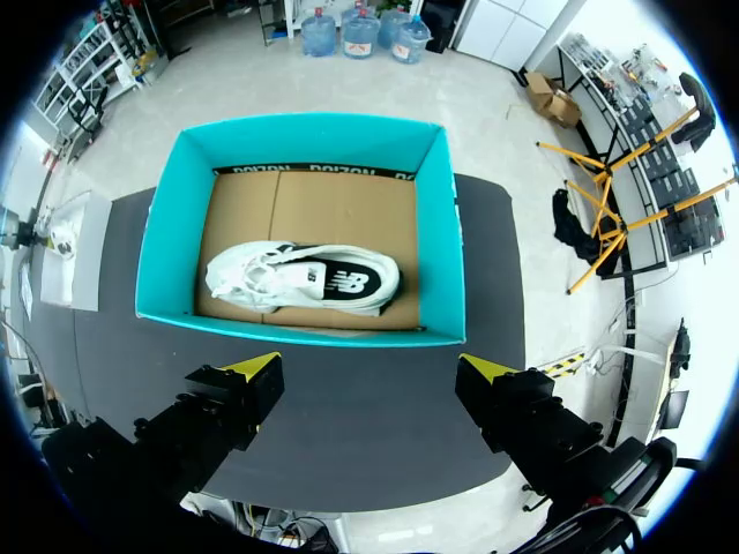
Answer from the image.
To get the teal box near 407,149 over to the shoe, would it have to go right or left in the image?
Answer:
left
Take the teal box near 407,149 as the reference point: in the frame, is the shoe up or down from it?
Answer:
down
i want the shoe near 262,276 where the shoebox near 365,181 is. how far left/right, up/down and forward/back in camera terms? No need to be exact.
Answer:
0.13 metres to the right, 0.17 metres up, 0.12 metres forward
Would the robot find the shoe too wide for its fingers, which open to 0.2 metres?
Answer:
no
